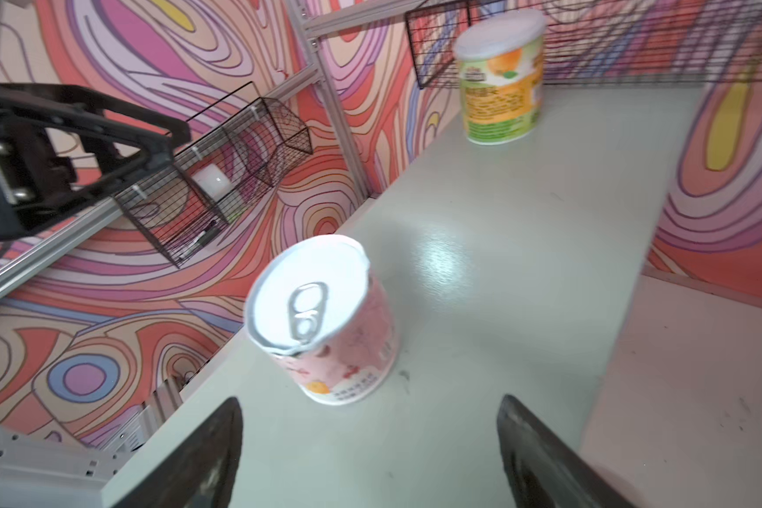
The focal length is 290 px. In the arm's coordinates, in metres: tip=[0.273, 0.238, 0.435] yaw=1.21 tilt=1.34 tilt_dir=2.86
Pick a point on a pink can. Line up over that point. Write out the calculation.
Pink can: pixel (325, 318)
Going straight down, the gripper lands at: (410, 477)
Offset right in the image: about -0.023 m
Offset up in the image: about 0.049 m
Image right, in the arm's axes = (cos(yaw), sin(yaw)) = (cos(1.21), sin(1.21)) = (0.353, 0.936)
Image up, in the arm's axes = (-sin(yaw), cos(yaw)) = (-0.936, 0.353)
Move = offset right * image right + offset up * image up = -0.023 * (0.353, 0.936) + 0.049 * (-0.936, 0.353) = (-0.054, -0.004) m
New position = tip + move = (0.273, 0.238) + (-0.054, -0.004) = (0.219, 0.234) m
Length of the move = sqrt((-0.054)^2 + (-0.004)^2) = 0.054 m
Lined up to begin with (within 0.02 m)? 0.054 >= 0.02, so no
